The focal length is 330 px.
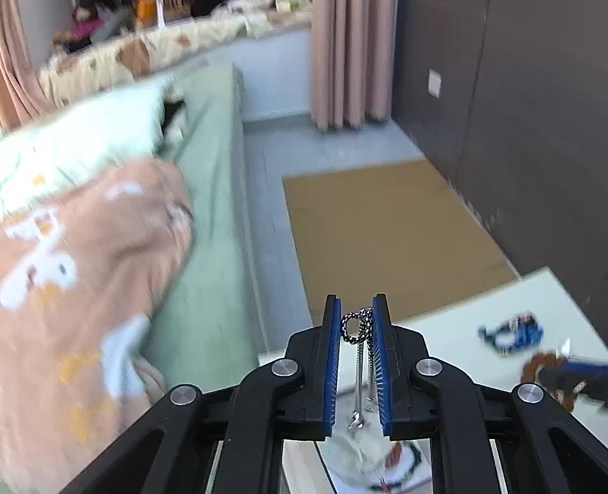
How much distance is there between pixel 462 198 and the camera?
121.5 centimetres

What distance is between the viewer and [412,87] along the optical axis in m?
1.407

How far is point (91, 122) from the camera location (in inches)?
27.19

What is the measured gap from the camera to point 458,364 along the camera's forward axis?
35.0cm

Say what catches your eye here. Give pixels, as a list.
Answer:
- chain necklace (360,361)

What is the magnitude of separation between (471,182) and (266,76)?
110.5 cm

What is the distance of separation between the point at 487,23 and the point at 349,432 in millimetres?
1161

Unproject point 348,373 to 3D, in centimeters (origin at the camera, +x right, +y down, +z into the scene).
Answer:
(4.8, 14.7, 36.2)

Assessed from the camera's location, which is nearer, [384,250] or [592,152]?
[592,152]

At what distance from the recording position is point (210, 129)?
0.830 meters

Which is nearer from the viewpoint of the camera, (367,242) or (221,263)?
(221,263)

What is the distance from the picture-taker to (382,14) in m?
1.230

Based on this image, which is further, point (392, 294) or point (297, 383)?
point (392, 294)

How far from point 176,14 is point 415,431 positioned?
2.182 metres

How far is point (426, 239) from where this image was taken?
1098 mm

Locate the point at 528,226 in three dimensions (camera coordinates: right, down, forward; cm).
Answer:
(68.9, -5.2, 85.2)

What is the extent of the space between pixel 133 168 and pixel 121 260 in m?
0.229

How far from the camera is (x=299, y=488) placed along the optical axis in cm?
27.3
